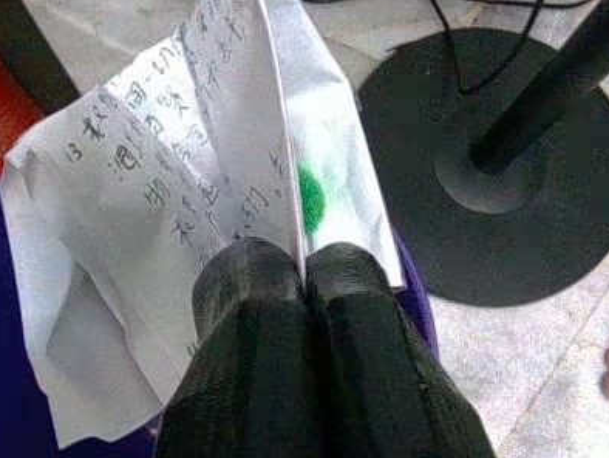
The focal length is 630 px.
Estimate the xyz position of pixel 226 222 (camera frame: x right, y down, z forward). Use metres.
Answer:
(-0.017, -0.001, 0.135)

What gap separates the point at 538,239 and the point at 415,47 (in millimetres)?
239

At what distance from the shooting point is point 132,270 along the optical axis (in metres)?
0.15

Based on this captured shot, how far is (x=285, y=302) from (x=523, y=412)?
0.64m

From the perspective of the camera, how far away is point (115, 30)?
68.6 centimetres

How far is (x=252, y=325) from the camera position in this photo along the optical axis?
0.225 feet

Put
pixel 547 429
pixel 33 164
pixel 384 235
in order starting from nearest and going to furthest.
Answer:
pixel 384 235
pixel 33 164
pixel 547 429

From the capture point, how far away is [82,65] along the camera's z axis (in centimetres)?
67.4

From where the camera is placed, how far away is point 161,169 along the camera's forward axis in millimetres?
142

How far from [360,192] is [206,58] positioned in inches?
1.77

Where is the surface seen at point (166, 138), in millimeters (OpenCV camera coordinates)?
(-32, -21, 141)

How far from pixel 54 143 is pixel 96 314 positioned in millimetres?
54

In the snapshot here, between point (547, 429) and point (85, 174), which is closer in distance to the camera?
point (85, 174)

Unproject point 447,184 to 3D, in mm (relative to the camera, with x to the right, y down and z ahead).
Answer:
(145, -44, 662)

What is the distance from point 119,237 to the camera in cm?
15.3

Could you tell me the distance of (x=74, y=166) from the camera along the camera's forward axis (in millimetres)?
150

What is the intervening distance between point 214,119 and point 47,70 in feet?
1.34

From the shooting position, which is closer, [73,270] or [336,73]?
[336,73]

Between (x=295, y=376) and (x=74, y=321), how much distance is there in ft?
0.44

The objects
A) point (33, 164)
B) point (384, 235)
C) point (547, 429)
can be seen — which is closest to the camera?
point (384, 235)

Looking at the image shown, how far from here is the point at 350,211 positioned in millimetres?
124

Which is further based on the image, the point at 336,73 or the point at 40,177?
the point at 40,177

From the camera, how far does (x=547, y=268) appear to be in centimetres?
66.3
